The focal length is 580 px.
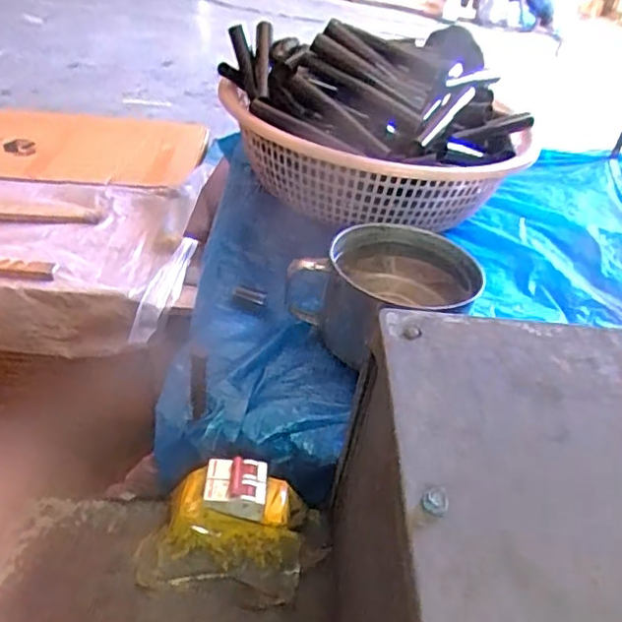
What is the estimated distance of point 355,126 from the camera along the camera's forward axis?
64.4 centimetres

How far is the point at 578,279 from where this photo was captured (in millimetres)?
703

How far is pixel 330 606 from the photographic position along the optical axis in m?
0.432

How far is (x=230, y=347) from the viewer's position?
0.542m

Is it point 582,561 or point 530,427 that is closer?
point 582,561

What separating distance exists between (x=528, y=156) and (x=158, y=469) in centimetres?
54.8

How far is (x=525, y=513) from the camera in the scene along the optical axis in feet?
0.834

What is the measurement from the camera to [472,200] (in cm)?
69.3

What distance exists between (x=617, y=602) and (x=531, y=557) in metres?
0.034

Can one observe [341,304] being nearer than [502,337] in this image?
No

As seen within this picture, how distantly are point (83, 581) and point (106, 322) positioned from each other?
0.798m

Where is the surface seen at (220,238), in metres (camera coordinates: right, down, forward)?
(-0.106, -0.085, 0.684)

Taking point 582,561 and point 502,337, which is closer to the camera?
point 582,561

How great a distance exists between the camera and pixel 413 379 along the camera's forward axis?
0.316 metres

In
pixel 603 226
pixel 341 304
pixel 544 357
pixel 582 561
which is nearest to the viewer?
pixel 582 561

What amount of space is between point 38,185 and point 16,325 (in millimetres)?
458

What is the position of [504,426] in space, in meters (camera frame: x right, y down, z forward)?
(0.096, 0.057, 0.289)

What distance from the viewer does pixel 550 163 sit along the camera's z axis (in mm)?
962

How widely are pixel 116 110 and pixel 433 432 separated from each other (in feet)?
8.911

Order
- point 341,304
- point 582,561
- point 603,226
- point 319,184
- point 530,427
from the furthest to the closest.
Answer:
point 603,226, point 319,184, point 341,304, point 530,427, point 582,561

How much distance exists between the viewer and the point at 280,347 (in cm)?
53.7

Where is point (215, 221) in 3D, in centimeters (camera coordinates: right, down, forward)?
(-11.9, -11.0, 72.1)

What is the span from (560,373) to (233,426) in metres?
0.253
